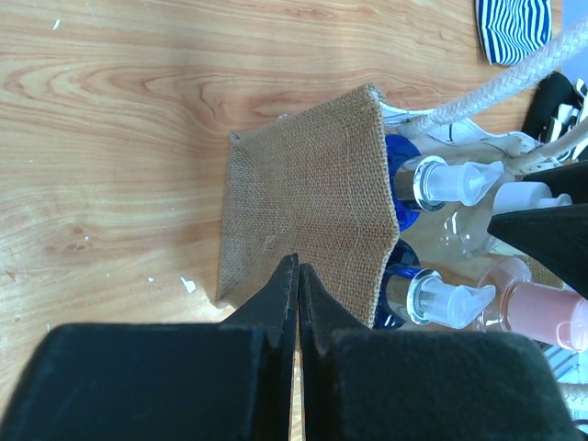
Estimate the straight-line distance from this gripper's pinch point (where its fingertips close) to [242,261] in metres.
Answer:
0.138

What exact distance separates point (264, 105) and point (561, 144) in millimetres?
215

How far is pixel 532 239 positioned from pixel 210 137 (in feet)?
0.729

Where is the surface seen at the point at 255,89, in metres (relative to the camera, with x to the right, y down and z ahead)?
(-0.036, -0.110, 0.293)

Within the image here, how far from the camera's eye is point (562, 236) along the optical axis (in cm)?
16.5

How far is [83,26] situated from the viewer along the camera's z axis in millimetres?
227

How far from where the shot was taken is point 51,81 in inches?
8.70

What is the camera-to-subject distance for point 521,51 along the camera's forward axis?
453 millimetres

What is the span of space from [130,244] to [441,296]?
205 millimetres

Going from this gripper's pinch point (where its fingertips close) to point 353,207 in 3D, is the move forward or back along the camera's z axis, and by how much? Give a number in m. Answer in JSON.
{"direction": "forward", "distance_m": 0.035}

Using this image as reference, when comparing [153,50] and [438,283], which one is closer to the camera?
[438,283]

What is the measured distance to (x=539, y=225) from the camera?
6.68 inches

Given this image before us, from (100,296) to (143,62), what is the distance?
16.4 centimetres

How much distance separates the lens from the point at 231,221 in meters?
0.285

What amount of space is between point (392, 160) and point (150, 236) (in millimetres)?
177

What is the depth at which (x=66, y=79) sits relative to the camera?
0.225 metres

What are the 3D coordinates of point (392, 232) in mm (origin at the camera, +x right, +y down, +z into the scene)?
(43, 4, 167)

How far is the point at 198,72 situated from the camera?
10.56 inches

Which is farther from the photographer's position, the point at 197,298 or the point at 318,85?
the point at 318,85

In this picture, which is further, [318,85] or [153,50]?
[318,85]

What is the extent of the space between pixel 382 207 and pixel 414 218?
32 millimetres

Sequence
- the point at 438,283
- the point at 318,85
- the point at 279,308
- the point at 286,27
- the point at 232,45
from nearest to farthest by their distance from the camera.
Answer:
the point at 279,308
the point at 438,283
the point at 232,45
the point at 286,27
the point at 318,85

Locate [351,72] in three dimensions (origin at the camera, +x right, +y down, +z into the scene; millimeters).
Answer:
(50, -146, 344)

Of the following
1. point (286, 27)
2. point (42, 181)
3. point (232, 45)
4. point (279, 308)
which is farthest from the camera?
point (286, 27)

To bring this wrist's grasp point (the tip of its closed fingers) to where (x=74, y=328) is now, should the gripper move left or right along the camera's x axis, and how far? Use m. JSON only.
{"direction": "left", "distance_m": 0.021}

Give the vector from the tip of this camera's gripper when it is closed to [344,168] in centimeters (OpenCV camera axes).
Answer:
(2.3, -4.7, 3.5)

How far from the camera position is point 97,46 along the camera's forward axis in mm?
233
